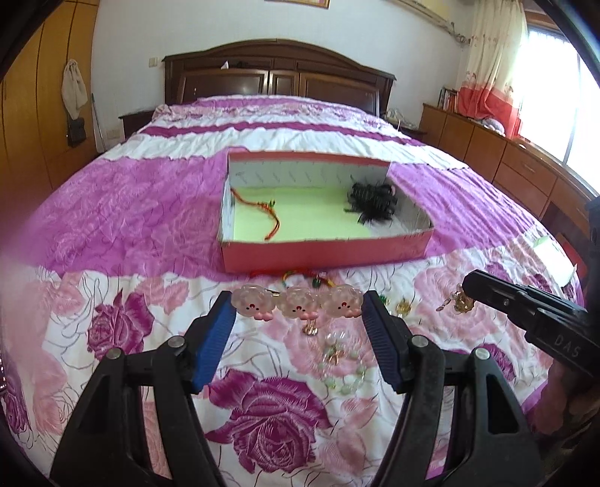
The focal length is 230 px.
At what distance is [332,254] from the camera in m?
0.25

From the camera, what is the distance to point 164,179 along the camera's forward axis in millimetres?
392

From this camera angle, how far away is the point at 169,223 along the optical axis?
29.2 cm

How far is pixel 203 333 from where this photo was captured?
0.08 m

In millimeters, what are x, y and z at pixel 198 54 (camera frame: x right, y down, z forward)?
(-799, -1513, 1295)

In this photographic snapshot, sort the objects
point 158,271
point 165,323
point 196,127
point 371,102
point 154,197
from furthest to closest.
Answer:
point 371,102 > point 196,127 > point 154,197 > point 158,271 > point 165,323

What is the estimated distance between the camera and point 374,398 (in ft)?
0.48

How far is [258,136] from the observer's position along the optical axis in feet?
2.12

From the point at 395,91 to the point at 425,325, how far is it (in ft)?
7.75

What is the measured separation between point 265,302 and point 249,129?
0.80 metres

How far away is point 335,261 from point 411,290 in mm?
101

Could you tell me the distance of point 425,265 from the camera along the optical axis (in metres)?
0.28

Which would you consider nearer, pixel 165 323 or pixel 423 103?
pixel 165 323

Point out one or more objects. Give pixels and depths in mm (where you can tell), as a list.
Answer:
- pink hair clip (297,304): 107 mm
- red box (322,255): 246 mm
- floral bedspread (131,209): 297 mm
- red-and-yellow cord bracelet (265,207)
- black hair clip (371,204): 359 mm
- pale green bead bracelet (343,378)

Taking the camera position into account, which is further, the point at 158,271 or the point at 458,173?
the point at 458,173

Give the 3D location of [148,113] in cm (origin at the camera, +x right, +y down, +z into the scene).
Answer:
(-110.1, -94.0, 127.1)

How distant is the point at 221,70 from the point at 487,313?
2.06 meters

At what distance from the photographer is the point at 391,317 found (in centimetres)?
8.9
